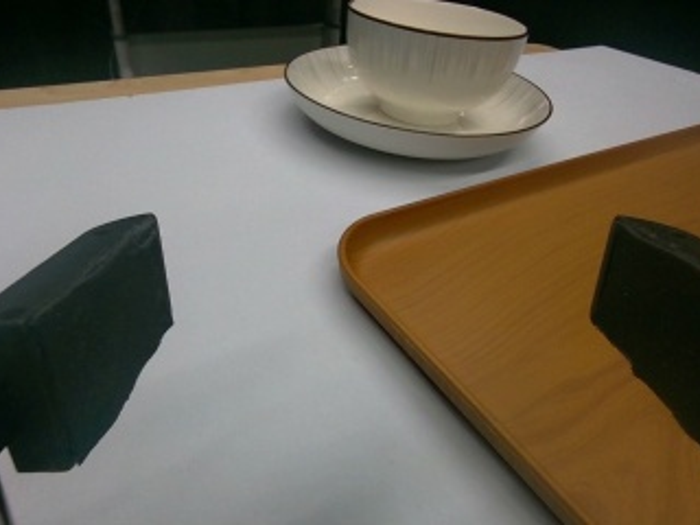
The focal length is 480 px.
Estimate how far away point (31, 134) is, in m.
0.278
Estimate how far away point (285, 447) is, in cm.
13.5
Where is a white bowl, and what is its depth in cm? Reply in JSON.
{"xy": [436, 49], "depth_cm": 26.3}
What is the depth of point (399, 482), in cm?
13.1
